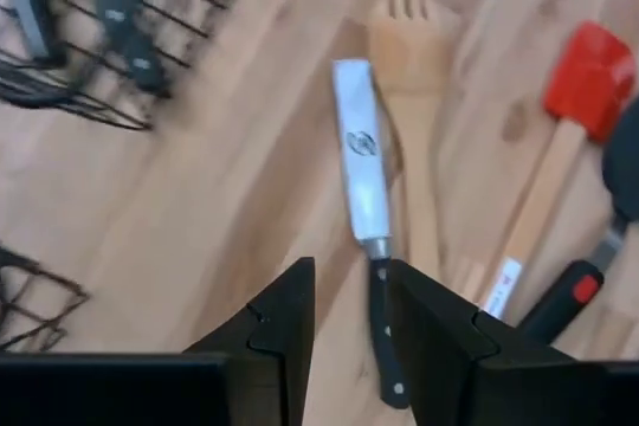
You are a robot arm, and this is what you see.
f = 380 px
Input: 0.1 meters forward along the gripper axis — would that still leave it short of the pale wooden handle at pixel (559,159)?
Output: yes
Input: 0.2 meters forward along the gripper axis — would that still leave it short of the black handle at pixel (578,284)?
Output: no
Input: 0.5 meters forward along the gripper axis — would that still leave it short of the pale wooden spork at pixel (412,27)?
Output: no
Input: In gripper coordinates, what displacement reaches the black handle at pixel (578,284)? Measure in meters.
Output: In the end effector's own frame, reaching the black handle at pixel (578,284) takes a move of 0.168 meters to the right, 0.077 meters down and 0.132 meters forward.
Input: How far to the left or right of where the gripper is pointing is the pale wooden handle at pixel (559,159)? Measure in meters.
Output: It's 0.174 meters to the right.
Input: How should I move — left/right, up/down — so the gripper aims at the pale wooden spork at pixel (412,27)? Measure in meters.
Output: Adjust 0.061 meters to the right and 0.091 meters up.
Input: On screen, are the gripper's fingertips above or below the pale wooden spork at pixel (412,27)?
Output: In the picture, the gripper's fingertips are below the pale wooden spork at pixel (412,27).
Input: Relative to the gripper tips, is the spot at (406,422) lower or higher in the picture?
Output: In the picture, the spot at (406,422) appears lower than the gripper tips.
